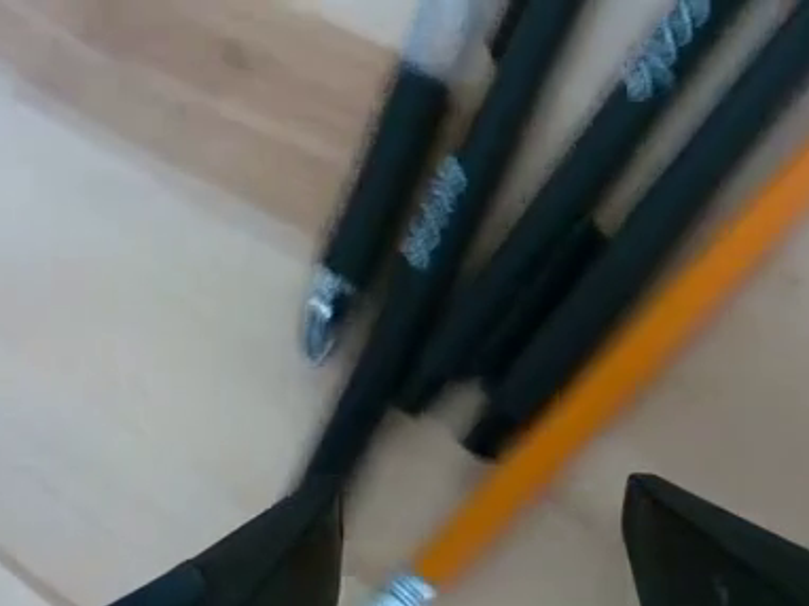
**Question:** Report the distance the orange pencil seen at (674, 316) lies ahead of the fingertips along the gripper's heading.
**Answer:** Approximately 0.8 centimetres.

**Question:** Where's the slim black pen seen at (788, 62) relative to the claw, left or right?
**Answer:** Hmm, right.

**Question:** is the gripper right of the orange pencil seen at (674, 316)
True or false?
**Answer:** false

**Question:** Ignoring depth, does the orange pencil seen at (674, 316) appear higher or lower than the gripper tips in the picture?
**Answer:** In the picture, the orange pencil seen at (674, 316) appears higher than the gripper tips.

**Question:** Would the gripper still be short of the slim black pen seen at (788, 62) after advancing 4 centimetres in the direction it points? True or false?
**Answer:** false

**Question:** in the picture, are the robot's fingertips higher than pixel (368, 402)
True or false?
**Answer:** False.

